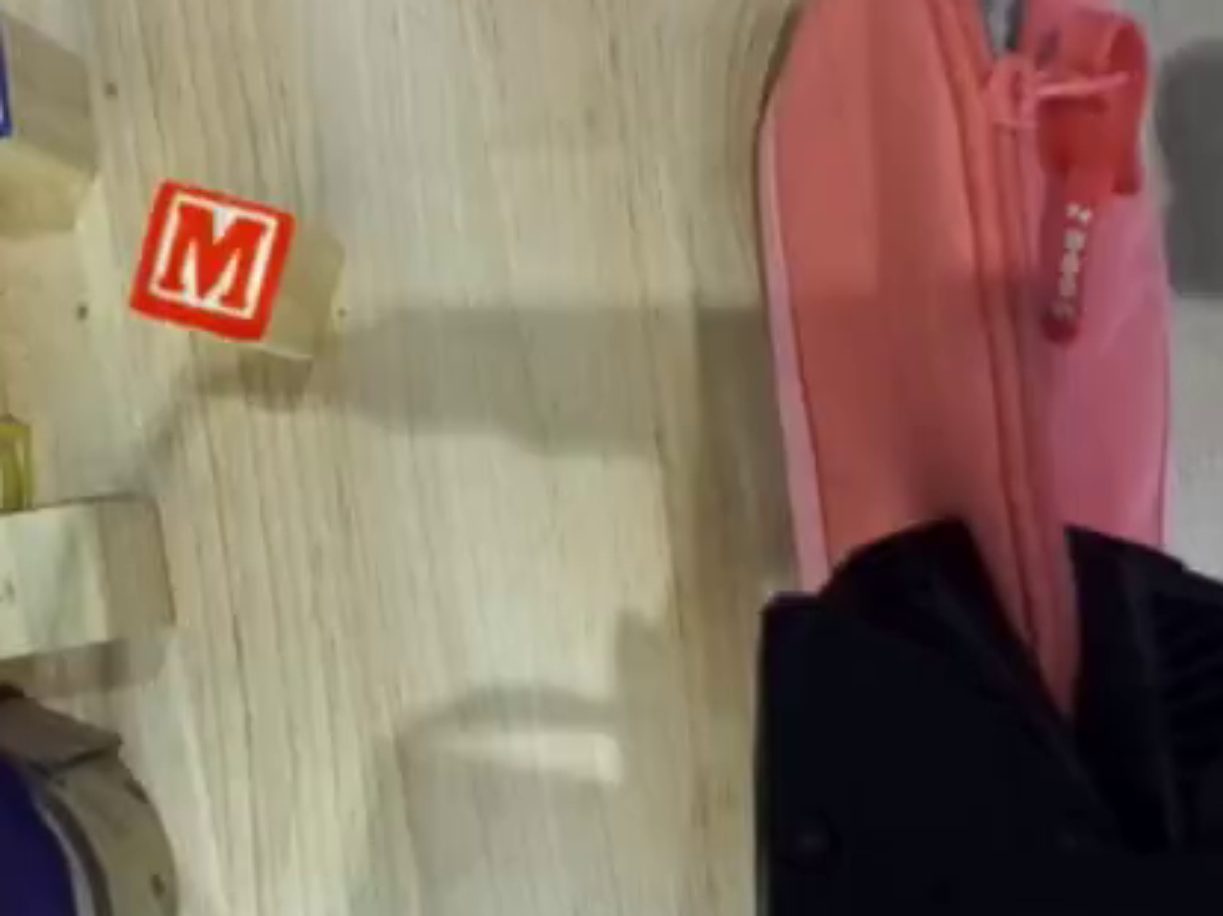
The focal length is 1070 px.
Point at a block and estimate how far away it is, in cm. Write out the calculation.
Position in the image: (240, 270)
Edge pixels: (220, 334), (257, 206)
Size in pixels = √((257 − 220)² + (334 − 206)²) = 133 px
Real size ≈ 2.8 cm
Distance = focal length × real size ÷ size in pixels = 1070 × 2.8 ÷ 133 = 22.5 cm
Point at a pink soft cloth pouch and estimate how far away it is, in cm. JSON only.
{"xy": [964, 240], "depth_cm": 17.8}
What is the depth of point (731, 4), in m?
0.26
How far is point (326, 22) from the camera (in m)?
0.26
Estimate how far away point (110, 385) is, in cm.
25.7
